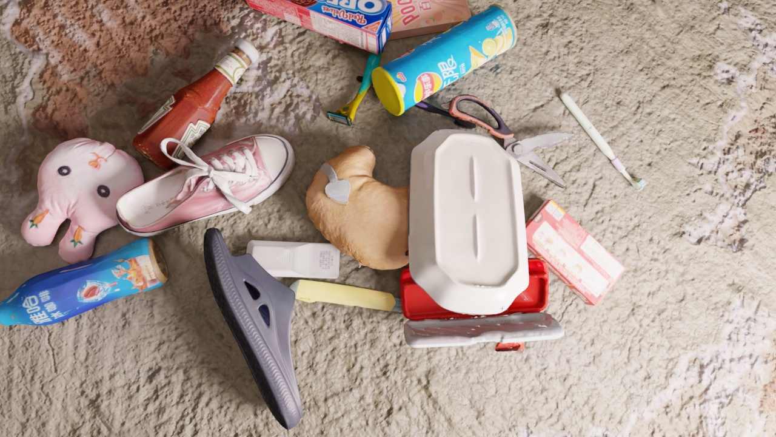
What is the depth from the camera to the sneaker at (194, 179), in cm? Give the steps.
Edge pixels: (117, 201), (294, 160)
Physical span across the line of sight: about 23.1 cm
Apparent span = sqrt((294 - 117)^2 + (201 - 160)^2) = 182 px
Focal length: about 560 px
Depth = focal length * physical span / apparent span = 560 * 23.1 / 182 = 71.1 cm
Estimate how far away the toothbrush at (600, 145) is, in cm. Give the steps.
Edge pixels: (555, 89), (641, 189)
Physical span across the line of sight: about 20.0 cm
Apparent span = sqrt((641 - 555)^2 + (189 - 89)^2) = 132 px
Depth = focal length * physical span / apparent span = 560 * 20.0 / 132 = 84.8 cm
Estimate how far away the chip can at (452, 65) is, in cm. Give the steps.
Edge pixels: (377, 97), (514, 23)
Physical span across the line of sight: about 22.0 cm
Apparent span = sqrt((514 - 377)^2 + (97 - 23)^2) = 156 px
Depth = focal length * physical span / apparent span = 560 * 22.0 / 156 = 79.0 cm
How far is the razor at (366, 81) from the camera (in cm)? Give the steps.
Edge pixels: (371, 53), (337, 122)
Physical span across the line of sight: about 11.0 cm
Apparent span = sqrt((371 - 337)^2 + (122 - 53)^2) = 77 px
Depth = focal length * physical span / apparent span = 560 * 11.0 / 77 = 80.0 cm
